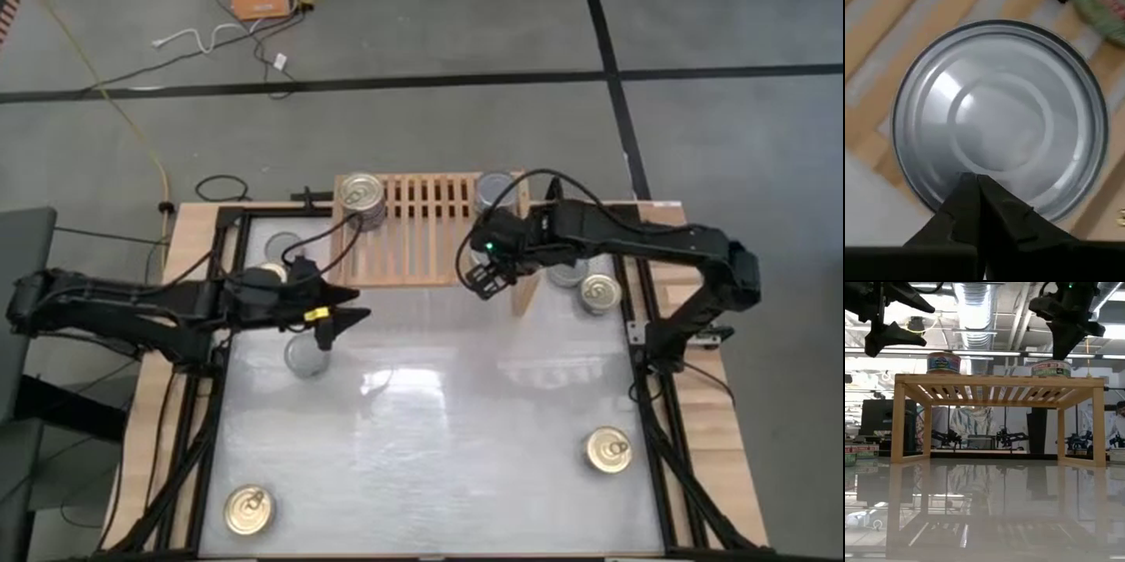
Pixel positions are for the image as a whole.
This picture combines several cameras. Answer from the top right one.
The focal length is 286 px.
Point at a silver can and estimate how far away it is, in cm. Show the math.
Position in the image: (998, 121)
Opposite edges: (893, 108), (1108, 128)
Span in pixels = √((1108 - 893)² + (128 - 108)²) = 216 px
Actual span ≈ 8.6 cm
Distance = focal length × actual span / span in pixels = 286 × 8.6 / 216 = 11.4 cm
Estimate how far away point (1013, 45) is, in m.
0.113
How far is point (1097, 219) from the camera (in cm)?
14.4
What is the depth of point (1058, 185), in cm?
11.2
